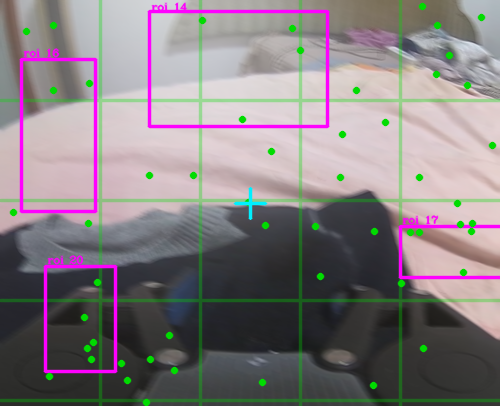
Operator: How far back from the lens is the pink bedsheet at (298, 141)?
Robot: 330mm
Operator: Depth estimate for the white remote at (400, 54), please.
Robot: 904mm
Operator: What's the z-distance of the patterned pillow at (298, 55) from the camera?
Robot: 856mm
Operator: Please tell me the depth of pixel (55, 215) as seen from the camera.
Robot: 235mm
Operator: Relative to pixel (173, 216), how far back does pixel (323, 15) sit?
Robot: 926mm
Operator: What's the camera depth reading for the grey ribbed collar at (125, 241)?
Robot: 205mm
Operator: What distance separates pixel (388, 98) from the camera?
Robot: 411mm
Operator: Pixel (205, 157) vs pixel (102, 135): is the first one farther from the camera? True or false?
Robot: false
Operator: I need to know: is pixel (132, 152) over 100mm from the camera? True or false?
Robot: true
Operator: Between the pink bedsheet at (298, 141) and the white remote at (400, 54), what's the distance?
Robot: 938mm
